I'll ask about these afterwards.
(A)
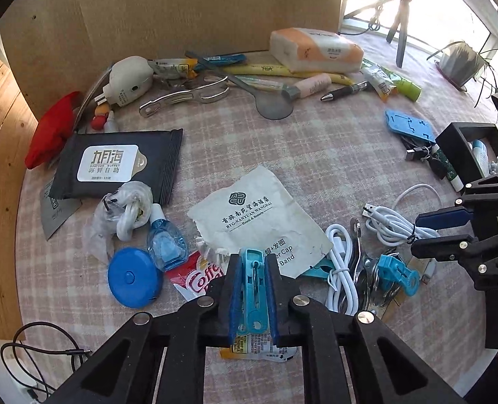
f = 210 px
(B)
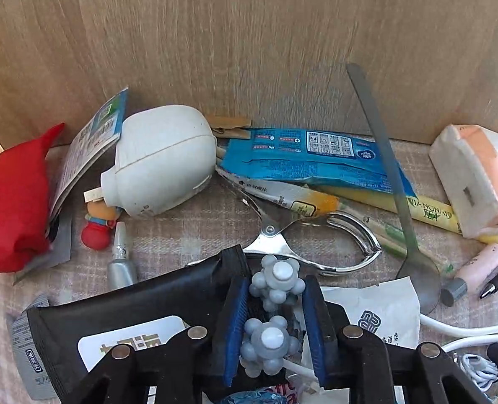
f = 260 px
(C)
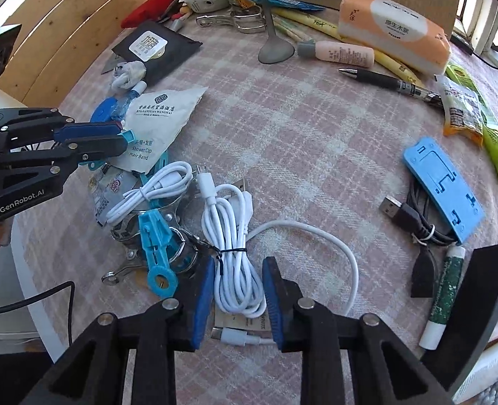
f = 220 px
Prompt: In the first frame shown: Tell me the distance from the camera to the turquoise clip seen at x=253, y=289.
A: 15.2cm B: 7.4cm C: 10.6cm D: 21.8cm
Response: C

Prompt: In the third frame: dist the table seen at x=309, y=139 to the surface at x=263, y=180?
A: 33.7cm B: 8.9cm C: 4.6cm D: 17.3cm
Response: C

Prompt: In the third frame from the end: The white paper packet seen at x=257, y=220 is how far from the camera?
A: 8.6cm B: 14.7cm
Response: B

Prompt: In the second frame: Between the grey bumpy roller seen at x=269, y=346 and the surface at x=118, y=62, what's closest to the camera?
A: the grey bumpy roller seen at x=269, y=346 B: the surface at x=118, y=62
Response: A

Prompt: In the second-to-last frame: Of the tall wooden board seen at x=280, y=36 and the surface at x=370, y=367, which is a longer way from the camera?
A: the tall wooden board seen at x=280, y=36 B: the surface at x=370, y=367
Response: A

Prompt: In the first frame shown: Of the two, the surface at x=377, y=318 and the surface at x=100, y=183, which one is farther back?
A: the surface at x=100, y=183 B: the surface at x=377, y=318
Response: A

